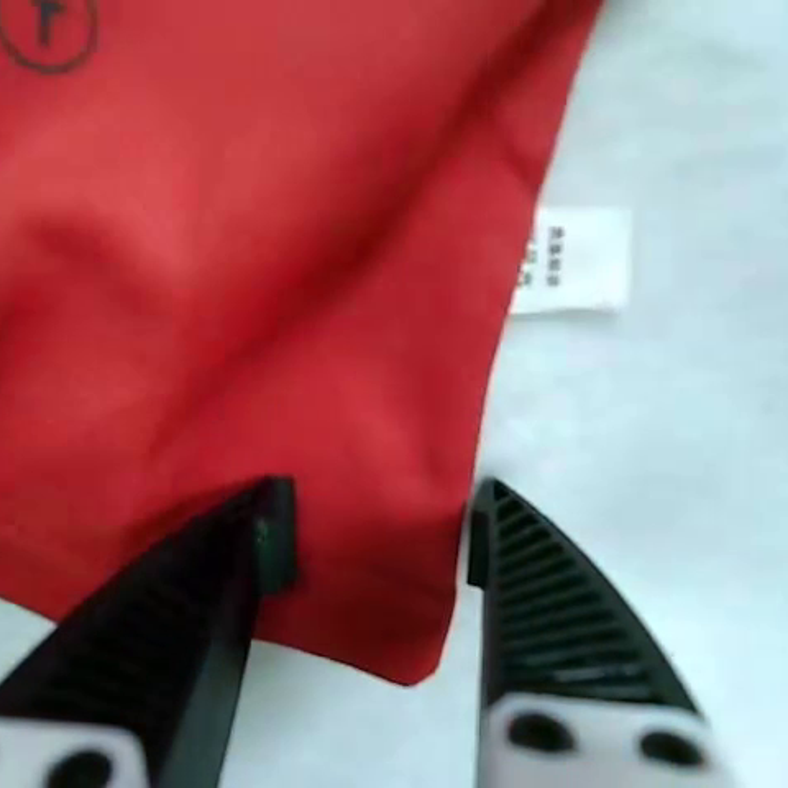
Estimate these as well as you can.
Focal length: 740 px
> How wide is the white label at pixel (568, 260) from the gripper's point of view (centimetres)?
1.6
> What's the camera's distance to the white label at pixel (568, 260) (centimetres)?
11.2
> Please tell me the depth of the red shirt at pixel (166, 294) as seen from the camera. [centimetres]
11.5
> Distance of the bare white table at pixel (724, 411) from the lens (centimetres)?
11.7
